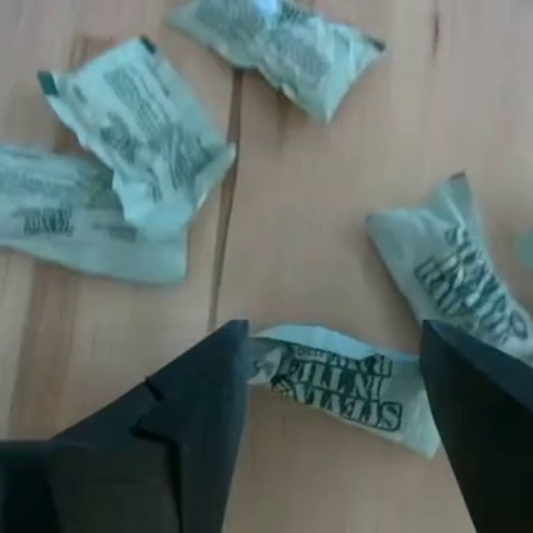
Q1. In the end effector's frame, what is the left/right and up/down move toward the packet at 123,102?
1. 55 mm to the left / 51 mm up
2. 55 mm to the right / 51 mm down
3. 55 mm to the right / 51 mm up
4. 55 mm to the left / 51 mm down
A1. 1

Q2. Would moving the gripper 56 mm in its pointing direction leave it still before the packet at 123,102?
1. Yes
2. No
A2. 2

